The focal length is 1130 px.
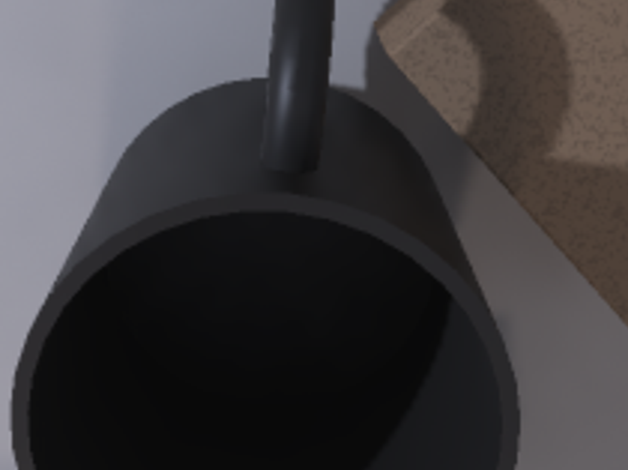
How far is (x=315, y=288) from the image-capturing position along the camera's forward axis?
10.85 inches

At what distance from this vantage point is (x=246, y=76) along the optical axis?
0.26 meters

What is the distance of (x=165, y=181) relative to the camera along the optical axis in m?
0.19

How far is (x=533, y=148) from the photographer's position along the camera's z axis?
0.23 meters

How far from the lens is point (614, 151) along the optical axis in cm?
22.7

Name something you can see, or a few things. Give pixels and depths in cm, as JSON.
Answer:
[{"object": "mug", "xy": [267, 354], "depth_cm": 28.1}]

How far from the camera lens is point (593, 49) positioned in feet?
0.72

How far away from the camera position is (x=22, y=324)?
0.923 feet
